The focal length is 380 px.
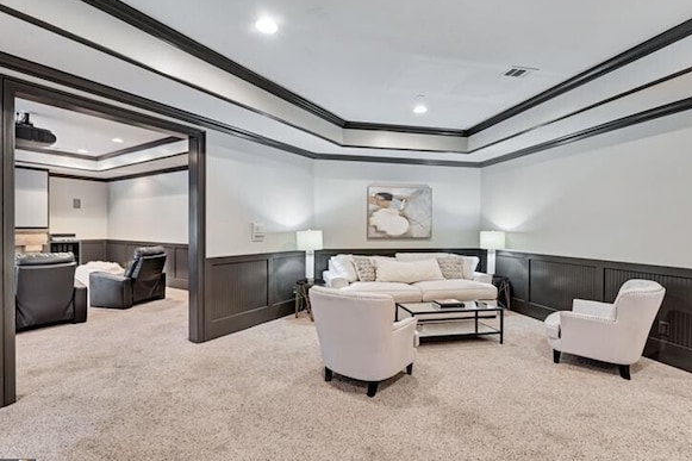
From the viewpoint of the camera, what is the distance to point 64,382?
3208mm

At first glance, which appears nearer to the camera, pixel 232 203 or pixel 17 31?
pixel 17 31

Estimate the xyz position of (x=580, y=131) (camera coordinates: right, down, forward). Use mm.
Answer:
(2938, -1240, 4730)

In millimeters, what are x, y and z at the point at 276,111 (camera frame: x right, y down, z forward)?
(-775, -1332, 4191)

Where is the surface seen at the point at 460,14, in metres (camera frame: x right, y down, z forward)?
(0.81, -1.53, 2.67)

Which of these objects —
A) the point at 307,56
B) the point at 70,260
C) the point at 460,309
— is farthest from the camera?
the point at 70,260

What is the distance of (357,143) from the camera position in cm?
565

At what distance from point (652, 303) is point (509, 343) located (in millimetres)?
1481

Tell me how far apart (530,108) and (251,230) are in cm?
385

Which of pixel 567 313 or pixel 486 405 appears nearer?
pixel 486 405

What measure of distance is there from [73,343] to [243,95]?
342 centimetres

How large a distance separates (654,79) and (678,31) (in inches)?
14.4

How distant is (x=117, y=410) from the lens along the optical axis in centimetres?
274

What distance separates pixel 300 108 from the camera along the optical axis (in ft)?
15.1

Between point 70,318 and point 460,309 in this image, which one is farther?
point 70,318

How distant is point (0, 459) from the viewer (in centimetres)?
217

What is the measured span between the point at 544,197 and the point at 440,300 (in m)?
2.25

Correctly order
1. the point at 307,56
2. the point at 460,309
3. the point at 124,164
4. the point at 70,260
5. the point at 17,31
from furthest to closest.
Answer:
the point at 124,164, the point at 70,260, the point at 460,309, the point at 307,56, the point at 17,31

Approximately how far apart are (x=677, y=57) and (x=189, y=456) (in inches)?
174

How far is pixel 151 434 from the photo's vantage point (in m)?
2.43

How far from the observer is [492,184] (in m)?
6.64

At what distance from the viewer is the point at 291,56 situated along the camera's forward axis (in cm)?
334

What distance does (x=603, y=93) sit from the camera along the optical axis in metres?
3.53
